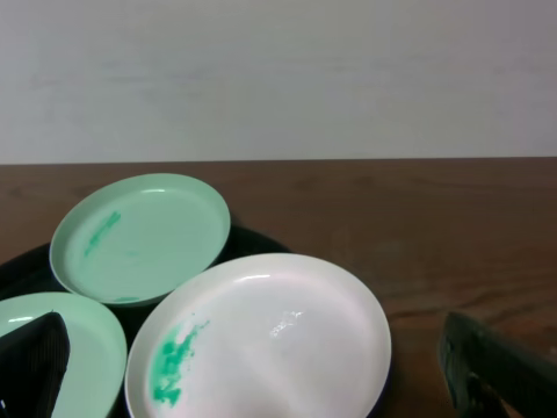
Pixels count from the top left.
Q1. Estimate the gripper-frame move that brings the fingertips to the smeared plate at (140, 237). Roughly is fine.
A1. 11 cm to the left; 12 cm down; 28 cm forward

